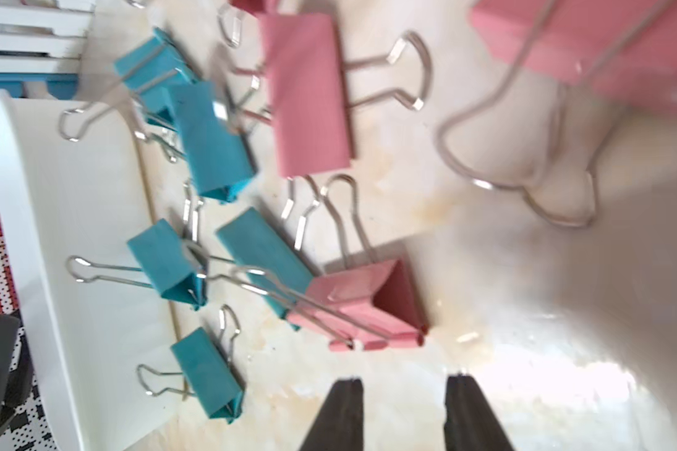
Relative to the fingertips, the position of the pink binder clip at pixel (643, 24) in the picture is higher.
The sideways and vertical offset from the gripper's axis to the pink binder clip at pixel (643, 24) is 4 centimetres right and 8 centimetres up.
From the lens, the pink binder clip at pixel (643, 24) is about 7 centimetres away.
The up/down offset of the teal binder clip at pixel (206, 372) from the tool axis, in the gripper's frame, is 11 centimetres down.
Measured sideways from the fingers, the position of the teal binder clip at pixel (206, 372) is 11 centimetres left.
